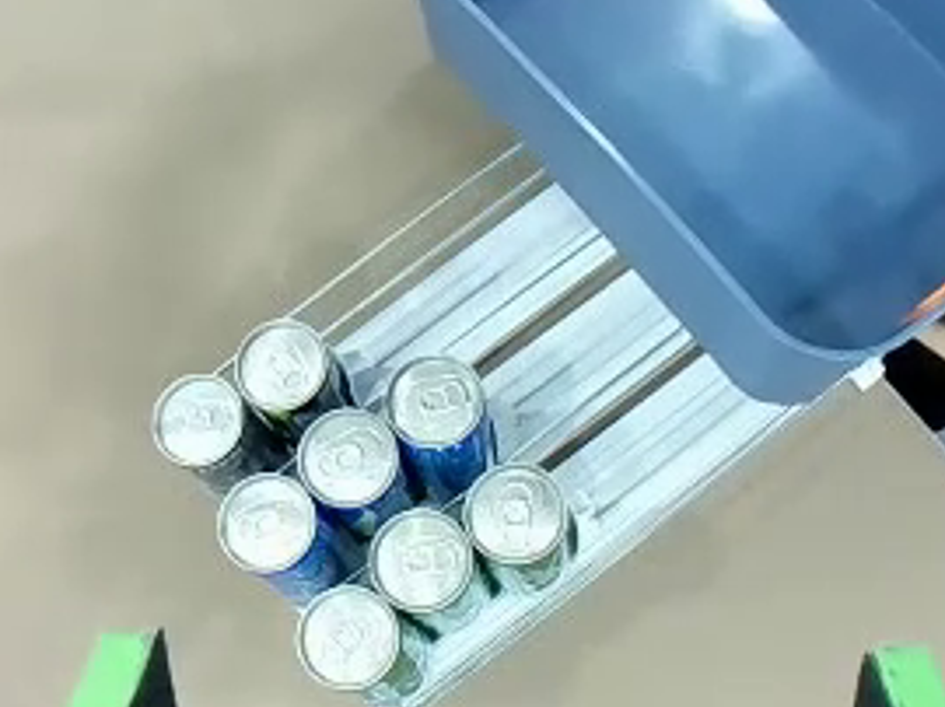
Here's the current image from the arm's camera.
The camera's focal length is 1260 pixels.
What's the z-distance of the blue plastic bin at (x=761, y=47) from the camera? About 0.567 m.
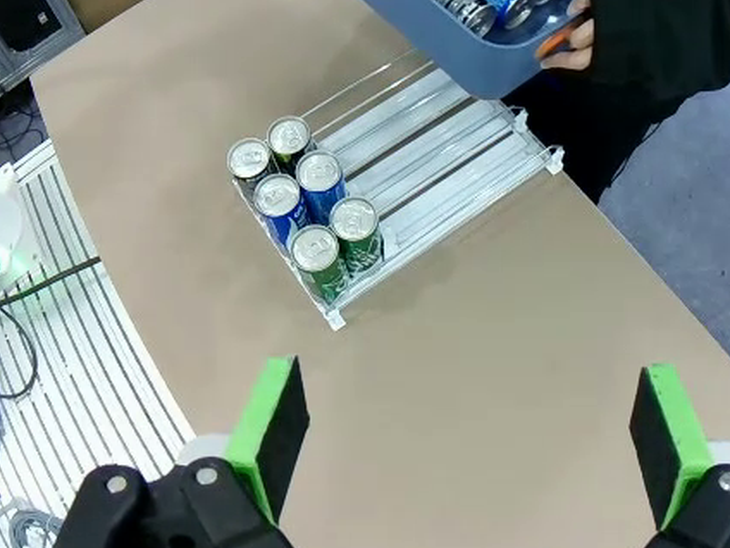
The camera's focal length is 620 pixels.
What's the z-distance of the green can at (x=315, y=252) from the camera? About 0.636 m.
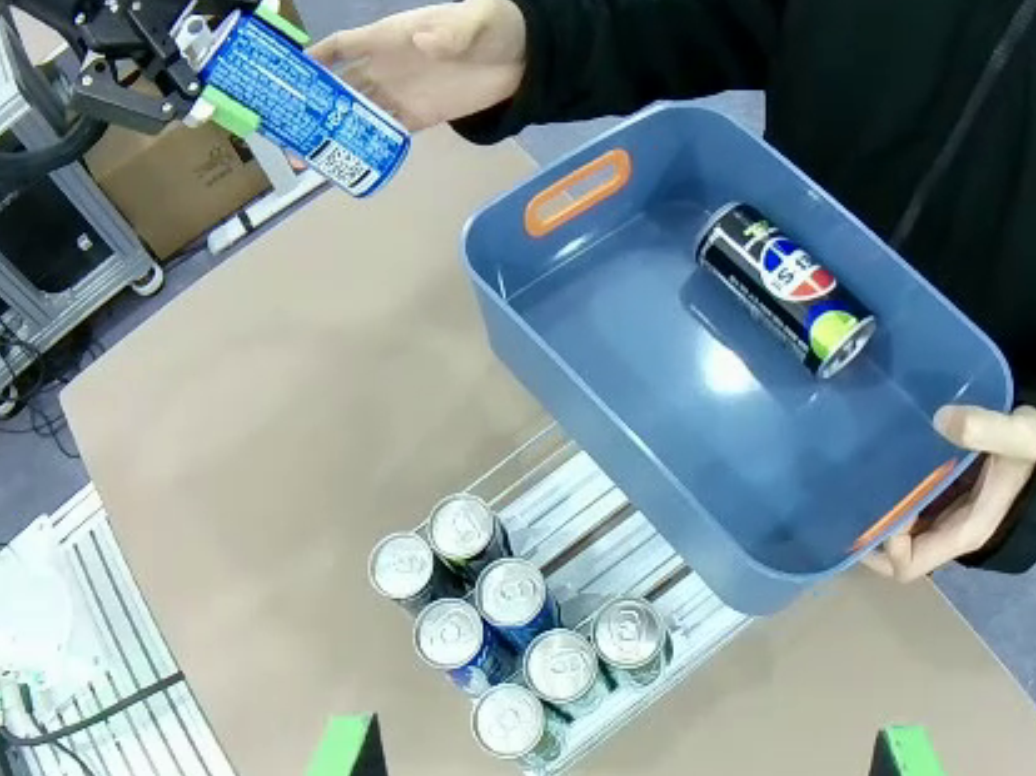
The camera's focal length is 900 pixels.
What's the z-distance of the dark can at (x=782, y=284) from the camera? About 0.520 m.
